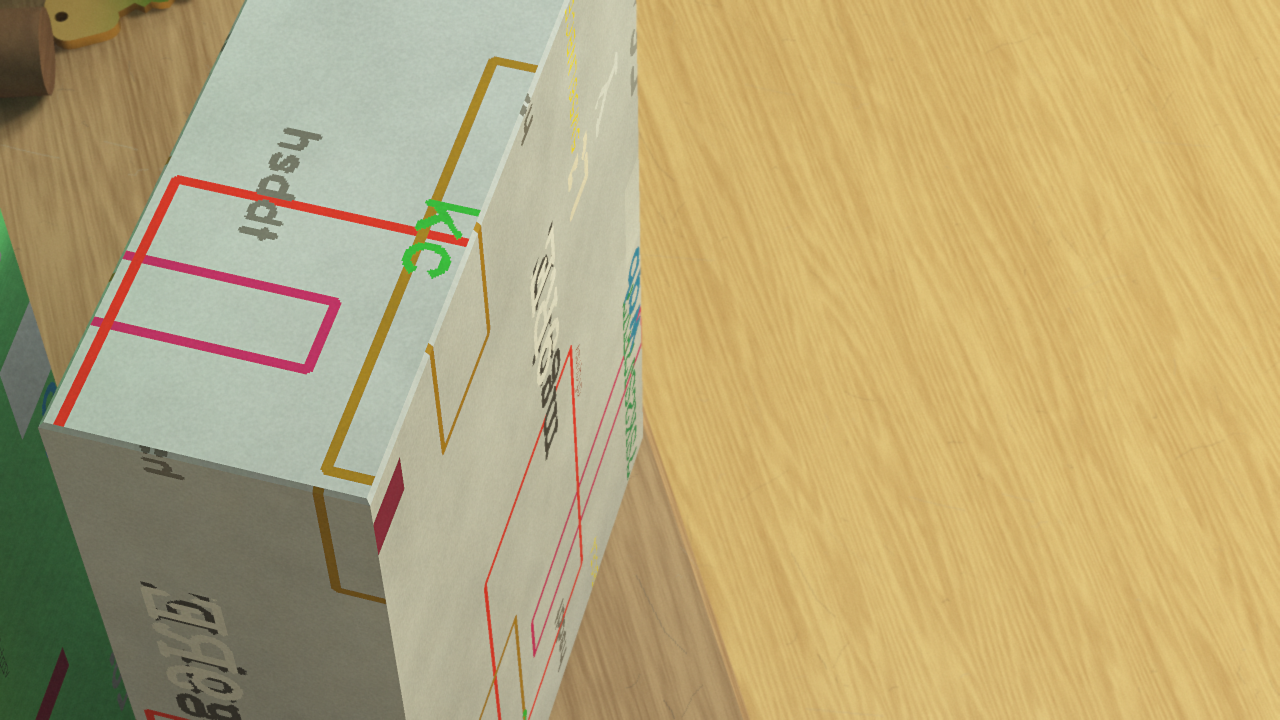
| distance to the key at (92, 19) minus distance to the spot at (657, 610) | 109 millimeters |
| the key at (92, 19) → the spot at (272, 63) length | 304 millimeters |
| the spot at (1180, 243)/the spot at (376, 215) farther from lens | the spot at (1180, 243) |
| distance from the spot at (376, 215) to the spot at (609, 375) | 166 millimeters |
| estimated depth of the spot at (325, 269) | 484 millimeters |
| nearer to lens (the spot at (609, 375) / the spot at (272, 63)) | the spot at (272, 63) |
| true distance the spot at (657, 610) to the spot at (569, 610) | 31 millimeters |
